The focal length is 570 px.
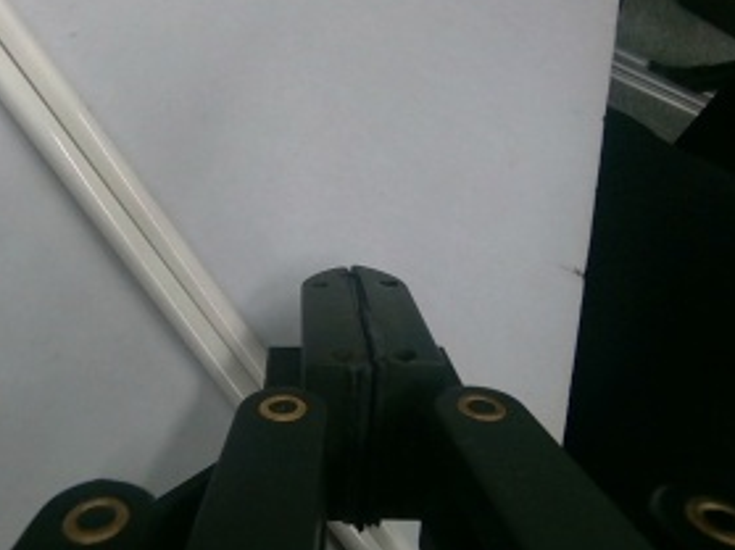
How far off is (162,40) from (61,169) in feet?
0.14

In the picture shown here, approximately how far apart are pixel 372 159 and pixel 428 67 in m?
0.04

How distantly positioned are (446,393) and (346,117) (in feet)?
0.28

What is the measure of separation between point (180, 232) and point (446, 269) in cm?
5.8

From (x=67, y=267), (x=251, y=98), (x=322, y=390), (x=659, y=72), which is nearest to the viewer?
(x=322, y=390)

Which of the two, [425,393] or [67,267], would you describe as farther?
[67,267]

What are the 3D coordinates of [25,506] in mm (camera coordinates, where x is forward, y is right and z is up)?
(84, -54, -37)

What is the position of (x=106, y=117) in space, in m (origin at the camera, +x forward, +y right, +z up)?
(0.118, -0.056, 0.034)

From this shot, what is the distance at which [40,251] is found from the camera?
0.334 ft

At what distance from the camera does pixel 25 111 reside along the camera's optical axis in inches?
4.43

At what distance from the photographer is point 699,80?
1225mm

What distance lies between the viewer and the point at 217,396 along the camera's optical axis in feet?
0.33

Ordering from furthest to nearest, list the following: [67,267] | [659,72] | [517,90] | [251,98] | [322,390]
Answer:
[659,72] → [517,90] → [251,98] → [67,267] → [322,390]

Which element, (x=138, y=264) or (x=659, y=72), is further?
(x=659, y=72)

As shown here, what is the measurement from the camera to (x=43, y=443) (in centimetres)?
8.9

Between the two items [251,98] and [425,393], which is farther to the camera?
[251,98]

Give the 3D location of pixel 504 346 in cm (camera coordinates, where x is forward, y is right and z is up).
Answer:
(12.5, 2.8, -1.5)

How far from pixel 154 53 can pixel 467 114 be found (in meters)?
0.08

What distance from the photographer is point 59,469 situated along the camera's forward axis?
88 millimetres

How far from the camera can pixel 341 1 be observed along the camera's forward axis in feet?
0.51

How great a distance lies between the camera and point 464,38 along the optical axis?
163mm

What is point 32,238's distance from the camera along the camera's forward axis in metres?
0.10

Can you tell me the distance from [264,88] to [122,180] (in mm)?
42
